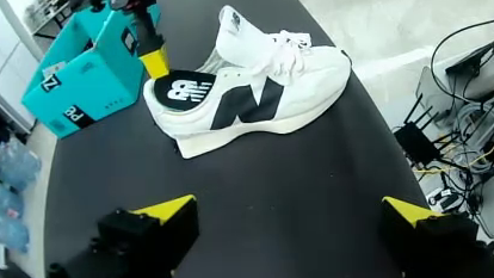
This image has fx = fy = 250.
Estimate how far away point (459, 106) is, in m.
0.826
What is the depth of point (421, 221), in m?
0.072
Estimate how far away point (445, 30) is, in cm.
152.7
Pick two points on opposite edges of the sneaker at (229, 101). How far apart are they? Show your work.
Physical size ≈ 24.0 cm
Edges: (180, 149), (302, 33)
Size in pixels = √((302 − 180)² + (149 − 33)²) = 168 px
